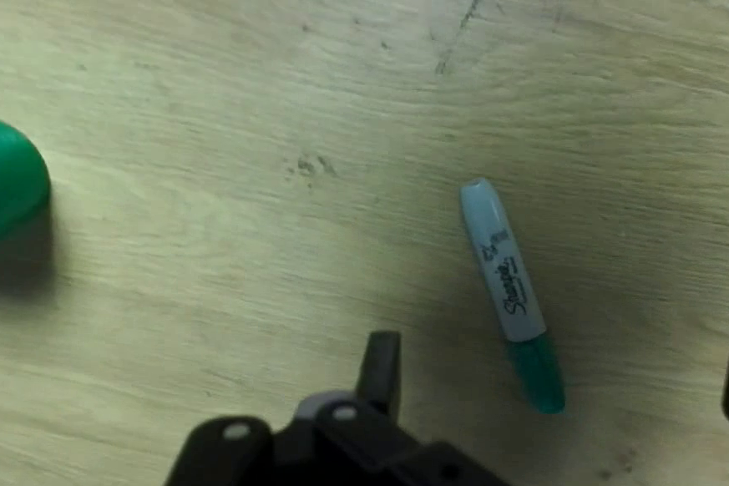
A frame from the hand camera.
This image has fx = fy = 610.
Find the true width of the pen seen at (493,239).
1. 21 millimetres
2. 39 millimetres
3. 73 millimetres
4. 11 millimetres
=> 1. 21 millimetres
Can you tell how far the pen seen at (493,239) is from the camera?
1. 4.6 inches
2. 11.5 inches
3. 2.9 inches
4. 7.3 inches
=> 2. 11.5 inches
